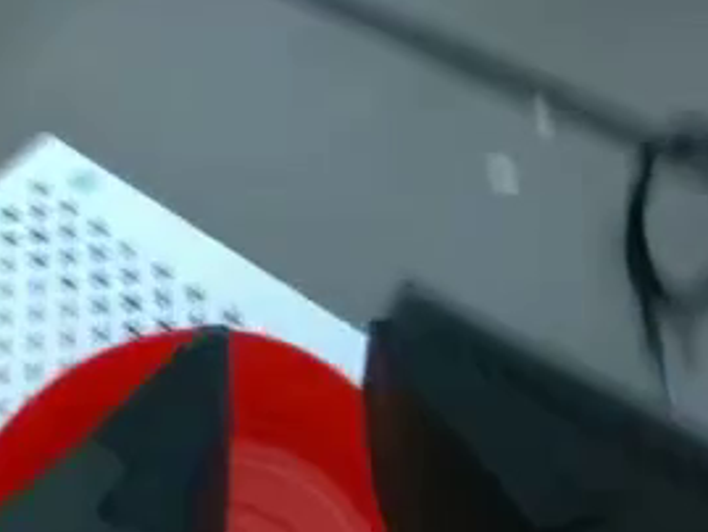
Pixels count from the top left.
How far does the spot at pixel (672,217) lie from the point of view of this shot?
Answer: Around 1.52 m.
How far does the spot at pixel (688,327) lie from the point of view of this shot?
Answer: Around 1.39 m.
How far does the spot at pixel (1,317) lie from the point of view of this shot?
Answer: Around 0.28 m.
